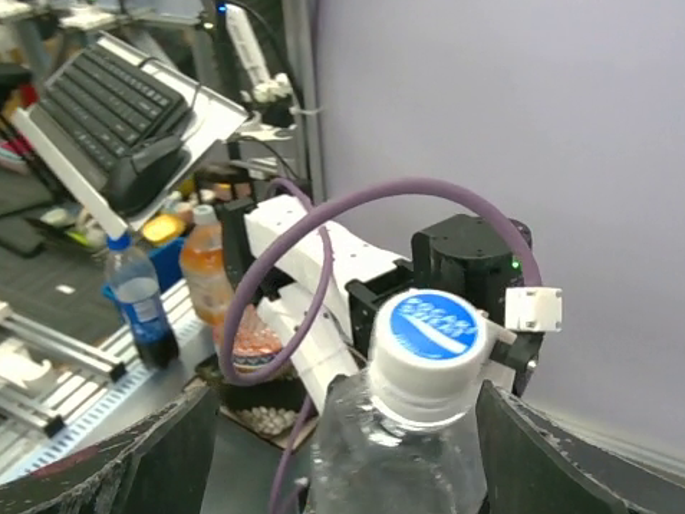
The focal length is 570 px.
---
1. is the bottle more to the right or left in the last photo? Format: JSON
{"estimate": "left"}
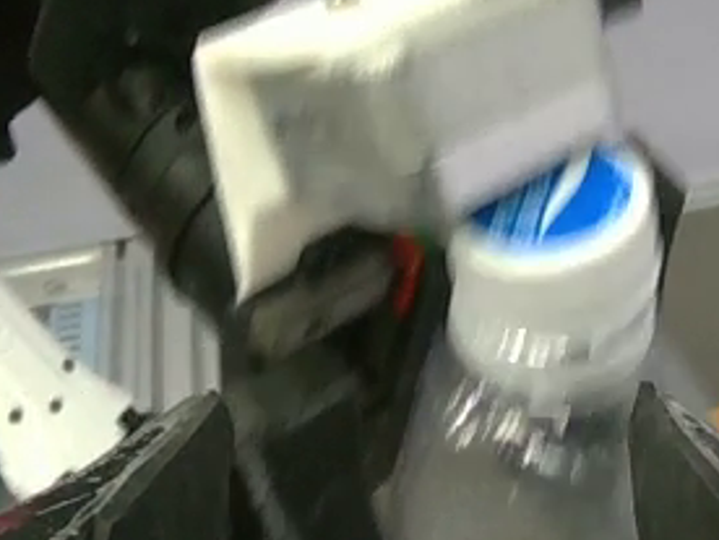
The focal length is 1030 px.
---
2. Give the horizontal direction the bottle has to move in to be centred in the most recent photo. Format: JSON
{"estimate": "left"}
